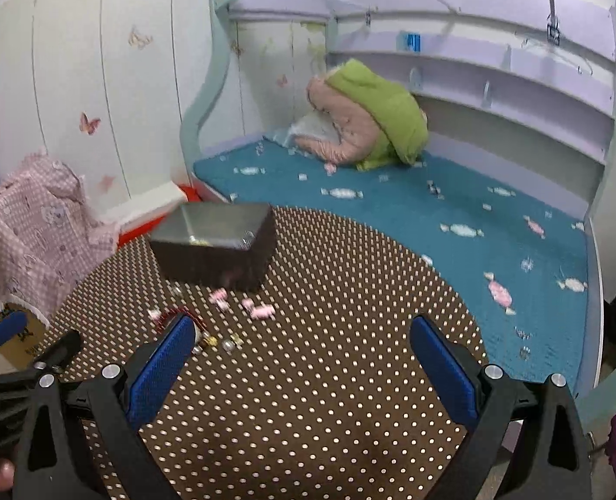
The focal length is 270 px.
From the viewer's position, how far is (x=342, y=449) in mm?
171

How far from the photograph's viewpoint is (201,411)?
0.194 m

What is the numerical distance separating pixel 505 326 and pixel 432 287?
0.439 meters

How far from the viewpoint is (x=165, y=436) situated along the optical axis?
0.556ft

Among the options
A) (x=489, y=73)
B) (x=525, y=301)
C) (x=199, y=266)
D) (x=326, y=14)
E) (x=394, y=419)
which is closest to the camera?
(x=394, y=419)

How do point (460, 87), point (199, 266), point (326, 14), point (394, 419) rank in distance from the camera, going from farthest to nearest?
point (326, 14), point (460, 87), point (199, 266), point (394, 419)

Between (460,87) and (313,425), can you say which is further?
(460,87)

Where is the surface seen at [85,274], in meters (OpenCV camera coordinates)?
(-0.910, 0.110, 0.815)

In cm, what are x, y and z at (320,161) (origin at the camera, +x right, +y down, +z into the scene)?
(6.7, -46.9, 136.3)

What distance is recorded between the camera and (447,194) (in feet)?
3.476

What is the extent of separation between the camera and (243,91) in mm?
1390

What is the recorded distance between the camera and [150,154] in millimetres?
1225

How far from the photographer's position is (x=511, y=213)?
36.70 inches

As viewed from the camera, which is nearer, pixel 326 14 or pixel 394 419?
pixel 394 419

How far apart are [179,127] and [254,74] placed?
0.575 meters

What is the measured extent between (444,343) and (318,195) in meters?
1.023

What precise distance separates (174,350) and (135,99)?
1489mm

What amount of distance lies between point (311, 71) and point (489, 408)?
203.5cm

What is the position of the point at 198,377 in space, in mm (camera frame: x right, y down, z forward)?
(-105, 125, 222)

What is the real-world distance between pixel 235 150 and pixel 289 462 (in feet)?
5.347

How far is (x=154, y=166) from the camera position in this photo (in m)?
1.278

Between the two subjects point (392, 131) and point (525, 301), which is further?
point (392, 131)

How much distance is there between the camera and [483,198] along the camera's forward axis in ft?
3.403
